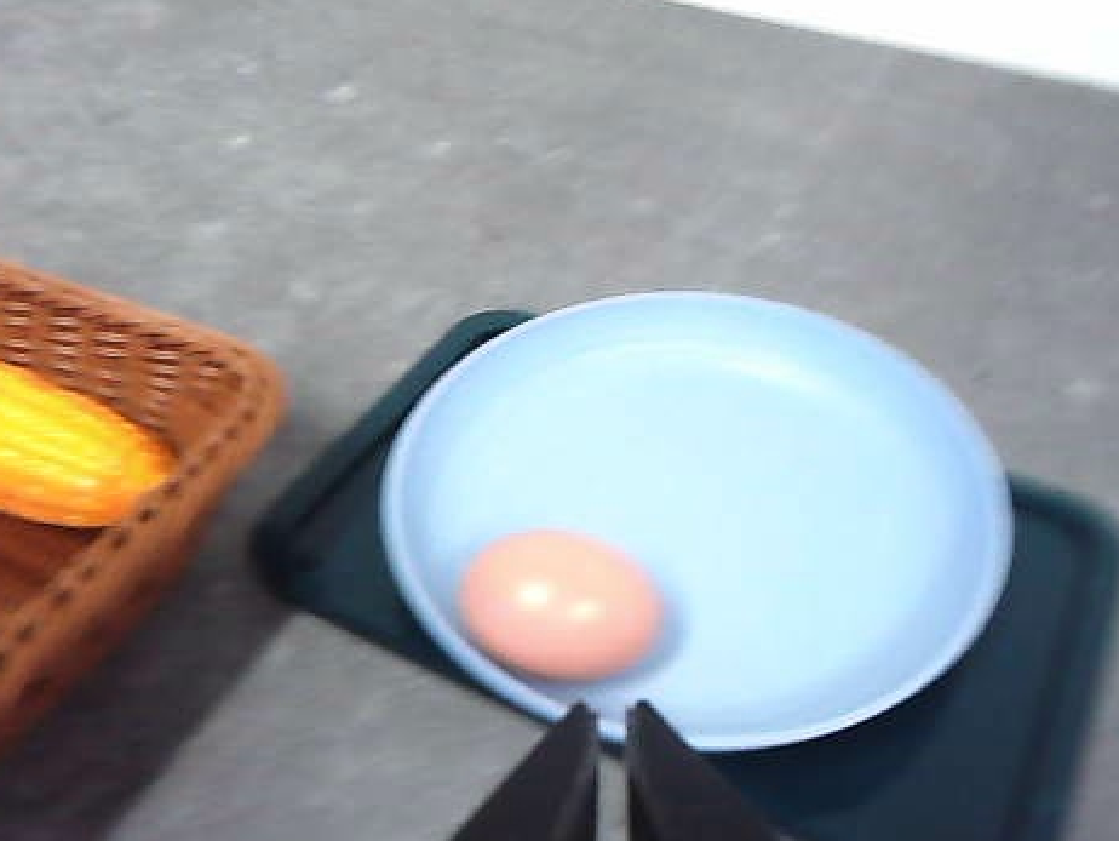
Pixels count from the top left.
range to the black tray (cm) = 31.0
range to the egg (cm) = 30.4
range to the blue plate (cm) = 38.0
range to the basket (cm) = 27.3
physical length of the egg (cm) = 5.8
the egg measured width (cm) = 4.1
